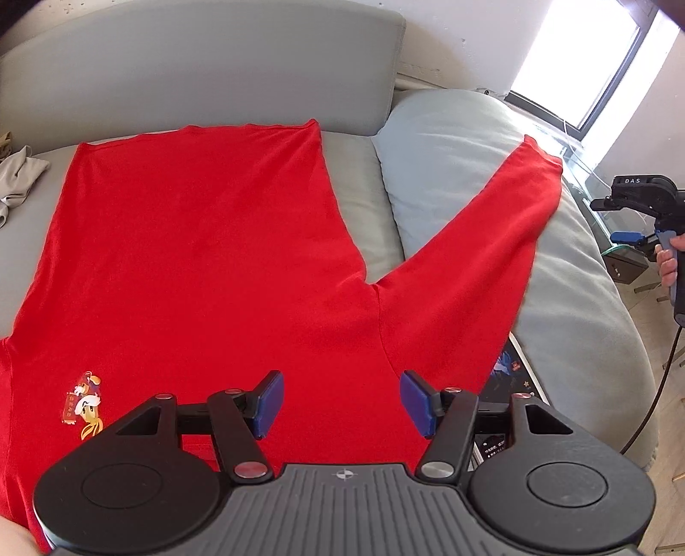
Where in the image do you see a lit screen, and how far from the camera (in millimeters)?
(509, 385), 247 millimeters

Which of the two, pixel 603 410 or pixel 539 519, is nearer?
pixel 539 519

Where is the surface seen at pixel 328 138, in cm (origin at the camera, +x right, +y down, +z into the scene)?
(-2.9, -25.4, 45.2)

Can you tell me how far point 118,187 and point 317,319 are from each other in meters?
0.308

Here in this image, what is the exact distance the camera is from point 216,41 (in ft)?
1.130

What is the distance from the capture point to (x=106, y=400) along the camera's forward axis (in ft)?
0.561

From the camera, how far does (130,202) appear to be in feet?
0.967

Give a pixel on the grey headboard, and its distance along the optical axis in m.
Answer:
(205, 69), 0.368 m

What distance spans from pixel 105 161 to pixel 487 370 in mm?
535

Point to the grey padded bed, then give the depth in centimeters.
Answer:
(359,205), 38.0 centimeters

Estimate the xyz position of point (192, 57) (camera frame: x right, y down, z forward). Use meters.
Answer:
(-0.246, -0.387, 0.350)

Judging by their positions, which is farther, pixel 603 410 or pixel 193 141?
pixel 193 141

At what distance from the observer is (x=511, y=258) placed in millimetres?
292

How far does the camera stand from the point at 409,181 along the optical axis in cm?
39.6

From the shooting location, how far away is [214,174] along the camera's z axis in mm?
344

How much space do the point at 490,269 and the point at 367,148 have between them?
0.297 metres

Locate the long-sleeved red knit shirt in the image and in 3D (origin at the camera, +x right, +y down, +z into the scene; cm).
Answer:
(205, 239), at (-14.0, -6.0, 28.9)

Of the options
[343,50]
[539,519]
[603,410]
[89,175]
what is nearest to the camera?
[539,519]

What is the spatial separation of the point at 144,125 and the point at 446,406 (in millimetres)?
575

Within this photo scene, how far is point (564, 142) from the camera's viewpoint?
0.747 metres

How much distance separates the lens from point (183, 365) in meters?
0.207

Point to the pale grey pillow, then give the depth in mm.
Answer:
[445,128], 424 mm
